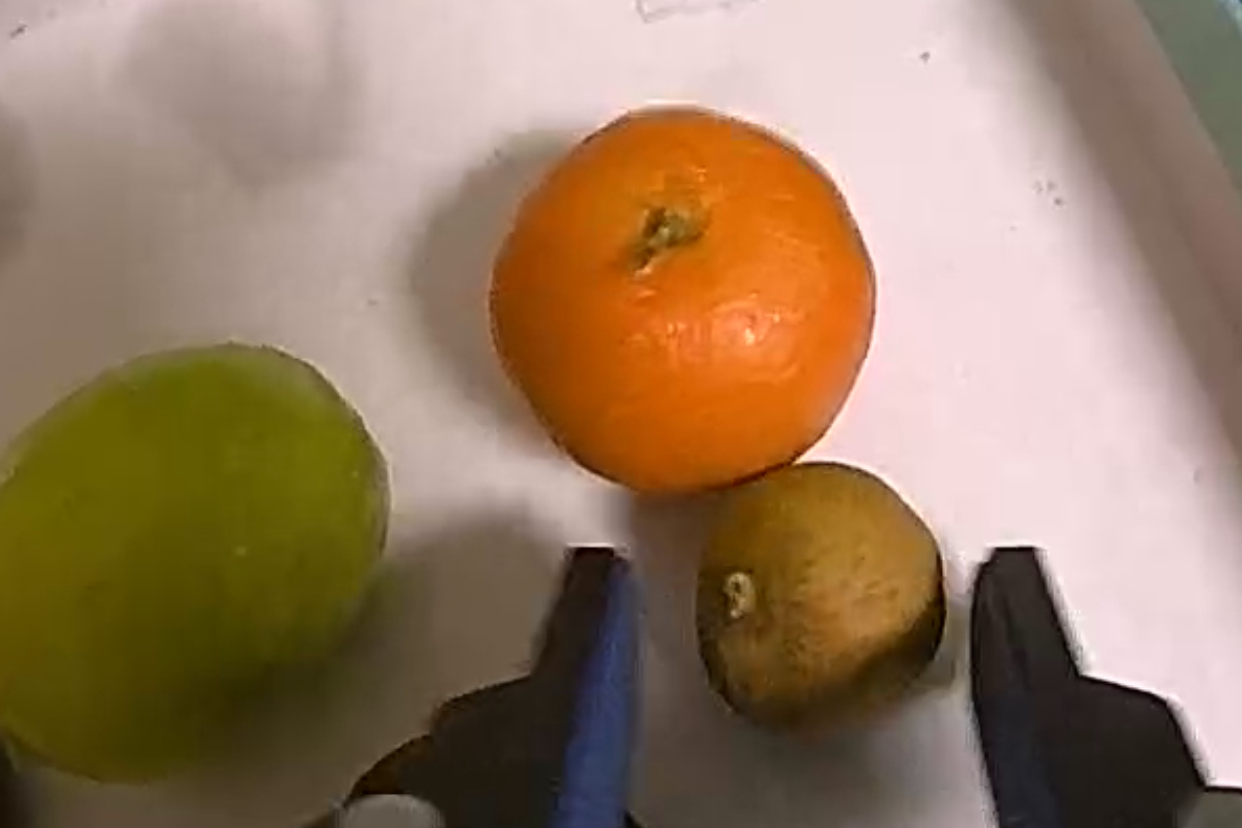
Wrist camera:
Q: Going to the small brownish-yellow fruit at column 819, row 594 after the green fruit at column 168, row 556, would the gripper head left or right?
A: right
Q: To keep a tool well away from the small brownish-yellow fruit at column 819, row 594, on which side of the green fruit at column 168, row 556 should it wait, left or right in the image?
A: left
